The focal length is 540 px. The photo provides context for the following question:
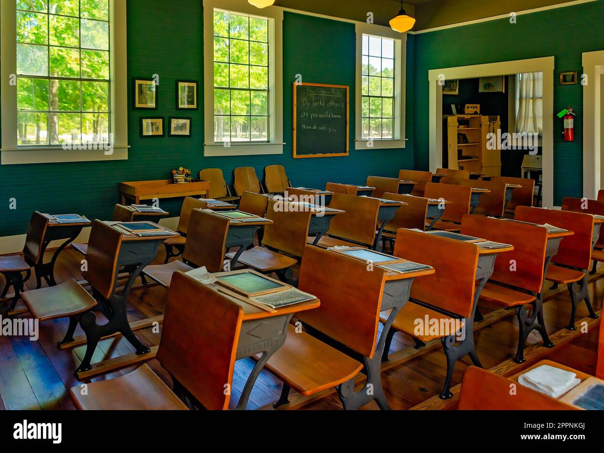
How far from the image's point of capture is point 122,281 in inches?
187

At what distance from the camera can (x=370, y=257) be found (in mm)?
2723

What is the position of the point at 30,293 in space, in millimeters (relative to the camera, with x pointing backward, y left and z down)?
(-3239, 1647, 407)

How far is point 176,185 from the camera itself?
6785 mm

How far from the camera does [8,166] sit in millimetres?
5990

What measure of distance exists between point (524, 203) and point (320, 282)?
15.8ft

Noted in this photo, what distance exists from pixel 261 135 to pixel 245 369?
5.65 meters

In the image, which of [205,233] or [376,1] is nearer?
[205,233]

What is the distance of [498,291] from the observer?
3.36 metres

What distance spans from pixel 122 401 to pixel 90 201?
5212mm

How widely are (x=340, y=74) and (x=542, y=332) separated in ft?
21.6

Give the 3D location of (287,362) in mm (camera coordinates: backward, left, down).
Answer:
(-2234, 61, 568)

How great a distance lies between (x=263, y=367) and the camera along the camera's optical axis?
2.32 m

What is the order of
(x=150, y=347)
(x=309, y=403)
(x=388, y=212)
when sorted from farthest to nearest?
(x=388, y=212) → (x=150, y=347) → (x=309, y=403)

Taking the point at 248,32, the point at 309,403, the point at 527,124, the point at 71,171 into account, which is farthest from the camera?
the point at 527,124

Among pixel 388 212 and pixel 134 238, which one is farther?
pixel 388 212

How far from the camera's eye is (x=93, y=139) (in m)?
6.63

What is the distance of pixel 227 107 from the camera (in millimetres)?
7842

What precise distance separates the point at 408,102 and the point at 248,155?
383 cm

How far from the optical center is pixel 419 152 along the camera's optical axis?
1042cm

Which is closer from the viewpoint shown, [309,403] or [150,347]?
[309,403]

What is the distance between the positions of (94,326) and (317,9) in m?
7.06

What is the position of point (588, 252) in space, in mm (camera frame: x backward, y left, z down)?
(-3827, -2040, 187)
